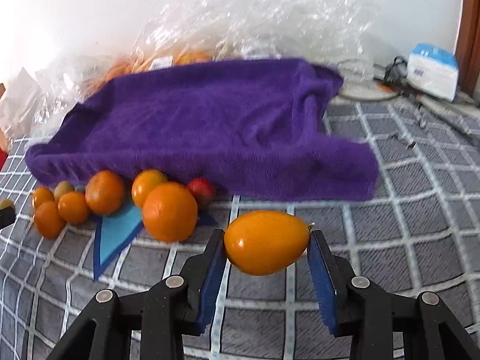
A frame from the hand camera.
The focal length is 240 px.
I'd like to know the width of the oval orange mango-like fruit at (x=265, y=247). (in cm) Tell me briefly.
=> I'd estimate 3.9 cm.
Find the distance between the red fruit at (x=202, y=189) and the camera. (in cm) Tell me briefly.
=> It's about 17.7 cm away.
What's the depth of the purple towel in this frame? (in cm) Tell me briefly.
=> I'd estimate 25.3 cm.
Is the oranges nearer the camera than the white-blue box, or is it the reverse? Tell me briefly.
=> The oranges is the nearer one.
